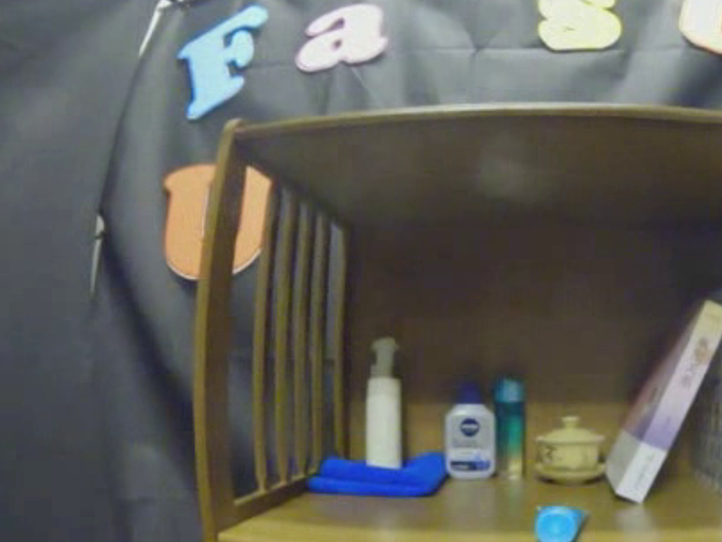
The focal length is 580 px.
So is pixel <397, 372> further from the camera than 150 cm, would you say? no
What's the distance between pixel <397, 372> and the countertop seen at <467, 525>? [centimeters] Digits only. 31.8
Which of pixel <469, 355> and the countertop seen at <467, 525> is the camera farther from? pixel <469, 355>
